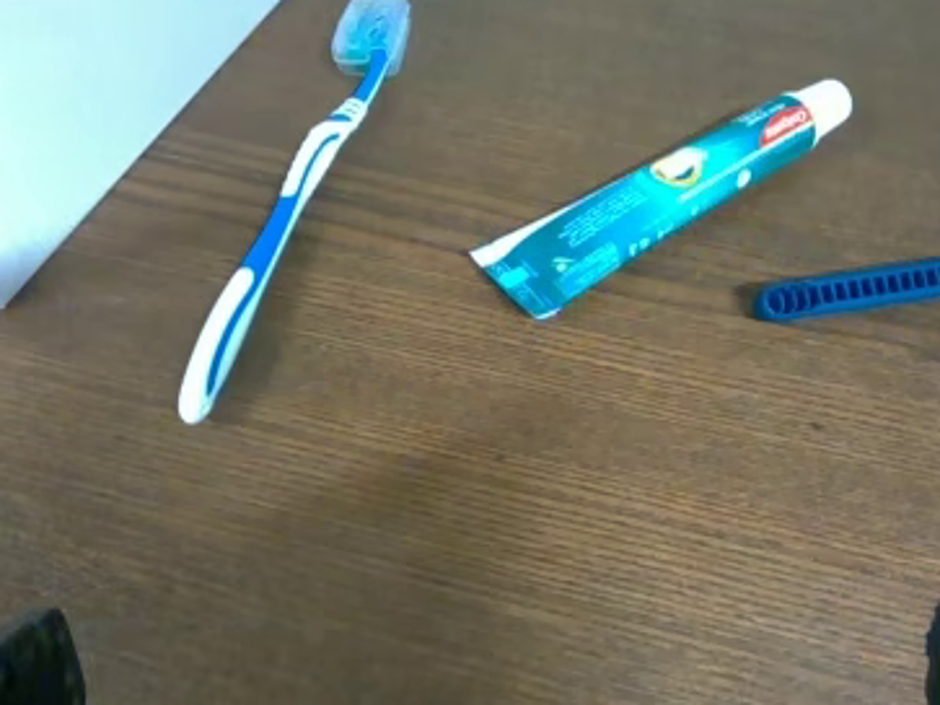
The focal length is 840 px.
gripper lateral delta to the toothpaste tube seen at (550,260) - Right: 0.8 in
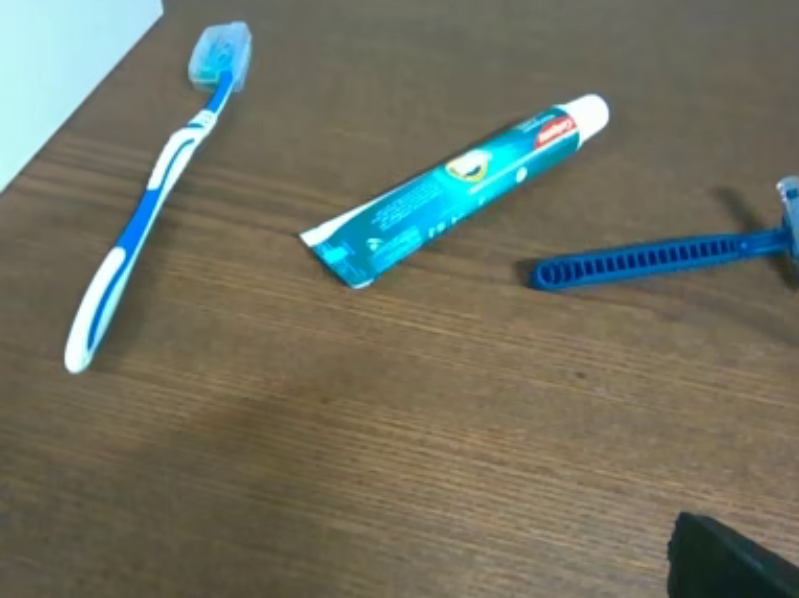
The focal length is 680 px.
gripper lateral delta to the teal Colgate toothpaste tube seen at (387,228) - Right: 1.1 in
